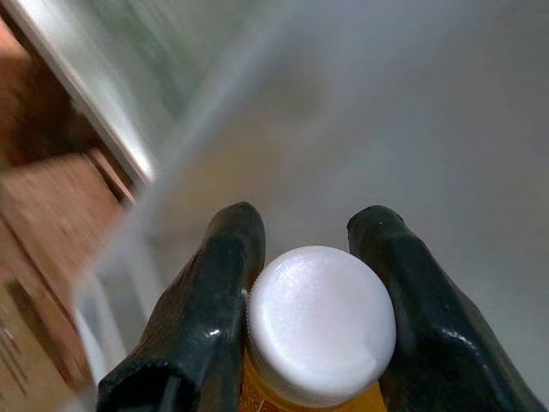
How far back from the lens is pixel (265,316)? That's 6.3 cm.
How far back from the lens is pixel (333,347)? That's 6.2 cm.
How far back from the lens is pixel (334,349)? That's 6.1 cm.
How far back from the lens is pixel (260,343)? That's 6.2 cm.
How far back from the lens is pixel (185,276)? That's 6.6 cm.
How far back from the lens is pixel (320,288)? That's 6.7 cm.
